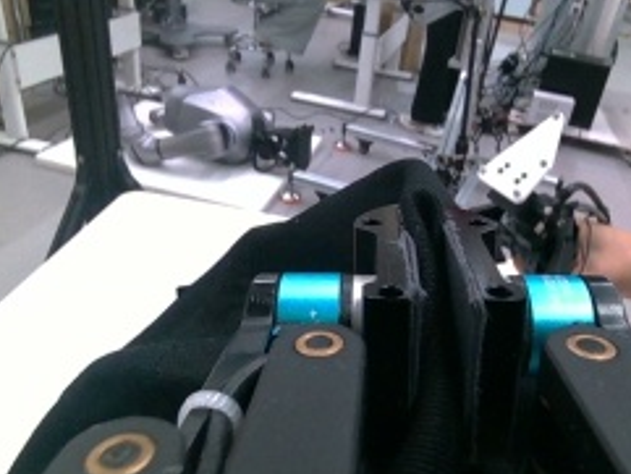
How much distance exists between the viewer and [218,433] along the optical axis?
0.200 feet

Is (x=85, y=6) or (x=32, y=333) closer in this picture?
(x=32, y=333)

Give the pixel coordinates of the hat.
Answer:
[202, 357]

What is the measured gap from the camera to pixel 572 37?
3.148 metres

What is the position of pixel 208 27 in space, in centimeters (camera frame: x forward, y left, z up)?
(387.4, 71.4, 141.3)

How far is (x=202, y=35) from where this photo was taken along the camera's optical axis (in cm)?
374.0

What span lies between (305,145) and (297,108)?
2.892ft

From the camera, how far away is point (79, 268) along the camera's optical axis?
0.637m

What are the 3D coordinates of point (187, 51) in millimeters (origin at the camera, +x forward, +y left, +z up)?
(3575, 786, 1152)

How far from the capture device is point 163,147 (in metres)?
2.144

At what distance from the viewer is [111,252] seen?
2.189 feet

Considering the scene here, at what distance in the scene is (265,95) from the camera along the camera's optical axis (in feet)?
10.093

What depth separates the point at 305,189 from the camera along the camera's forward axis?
2177 millimetres

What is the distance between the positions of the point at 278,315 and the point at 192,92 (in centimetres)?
224.1

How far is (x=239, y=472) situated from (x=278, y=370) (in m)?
0.016

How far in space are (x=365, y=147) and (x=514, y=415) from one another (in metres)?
2.571

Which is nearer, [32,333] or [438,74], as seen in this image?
[32,333]

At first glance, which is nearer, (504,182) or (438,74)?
(504,182)
